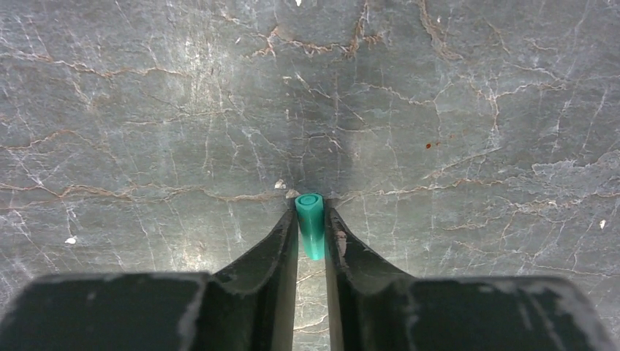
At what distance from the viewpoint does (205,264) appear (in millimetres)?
163

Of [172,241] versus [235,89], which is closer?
[235,89]

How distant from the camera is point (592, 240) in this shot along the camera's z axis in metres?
0.169

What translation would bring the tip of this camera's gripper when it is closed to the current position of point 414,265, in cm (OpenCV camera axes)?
(5.6, 3.0, 2.1)

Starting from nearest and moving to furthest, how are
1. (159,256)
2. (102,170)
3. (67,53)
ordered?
(67,53)
(102,170)
(159,256)

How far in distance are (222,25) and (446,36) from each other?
0.269ft

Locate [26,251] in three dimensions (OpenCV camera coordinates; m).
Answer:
(-0.142, 0.037, 0.155)

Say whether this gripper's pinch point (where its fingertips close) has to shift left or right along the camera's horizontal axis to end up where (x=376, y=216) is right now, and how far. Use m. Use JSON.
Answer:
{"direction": "right", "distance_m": 0.032}

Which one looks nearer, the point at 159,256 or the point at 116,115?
the point at 116,115

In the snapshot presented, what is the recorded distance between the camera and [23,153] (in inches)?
5.13

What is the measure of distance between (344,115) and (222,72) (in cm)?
5.0

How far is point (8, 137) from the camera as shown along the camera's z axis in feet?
0.417

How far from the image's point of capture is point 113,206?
5.69 inches

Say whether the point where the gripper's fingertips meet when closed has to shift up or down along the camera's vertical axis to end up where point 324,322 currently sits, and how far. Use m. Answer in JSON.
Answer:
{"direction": "down", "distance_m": 0.069}

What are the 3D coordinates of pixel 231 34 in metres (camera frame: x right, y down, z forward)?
(-0.030, -0.051, 0.113)

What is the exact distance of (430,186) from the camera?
147 millimetres

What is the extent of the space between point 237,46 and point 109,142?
0.221 feet

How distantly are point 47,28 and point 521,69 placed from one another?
17.6 cm

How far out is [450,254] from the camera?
16.8 cm

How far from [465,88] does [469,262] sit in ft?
0.316

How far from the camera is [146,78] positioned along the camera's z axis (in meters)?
0.119

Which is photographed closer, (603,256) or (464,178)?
(464,178)

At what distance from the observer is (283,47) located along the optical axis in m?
0.116

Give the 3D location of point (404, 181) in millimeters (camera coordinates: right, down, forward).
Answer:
(41, 2, 145)

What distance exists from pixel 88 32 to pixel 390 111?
11.5 cm

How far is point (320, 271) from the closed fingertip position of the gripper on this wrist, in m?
0.039

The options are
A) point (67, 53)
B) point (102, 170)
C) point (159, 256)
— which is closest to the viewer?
point (67, 53)
